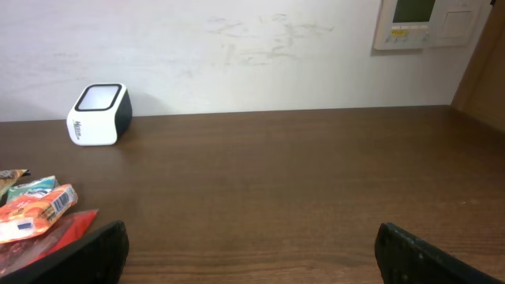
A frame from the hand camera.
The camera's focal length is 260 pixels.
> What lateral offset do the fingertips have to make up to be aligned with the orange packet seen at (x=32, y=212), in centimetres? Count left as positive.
21.2
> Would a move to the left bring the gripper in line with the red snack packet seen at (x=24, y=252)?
yes
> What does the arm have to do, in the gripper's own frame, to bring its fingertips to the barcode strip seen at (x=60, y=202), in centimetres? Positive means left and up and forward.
21.1, -10.7, 15.4
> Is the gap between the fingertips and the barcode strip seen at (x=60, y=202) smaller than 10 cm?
no
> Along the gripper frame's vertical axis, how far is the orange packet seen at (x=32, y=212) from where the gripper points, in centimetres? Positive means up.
-9.5
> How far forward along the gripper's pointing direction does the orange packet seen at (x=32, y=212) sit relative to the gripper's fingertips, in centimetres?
12.2
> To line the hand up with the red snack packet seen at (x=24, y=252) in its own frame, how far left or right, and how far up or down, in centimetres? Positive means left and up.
21.6, -12.6
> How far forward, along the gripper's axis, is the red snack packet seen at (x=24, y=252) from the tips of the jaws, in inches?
4.0
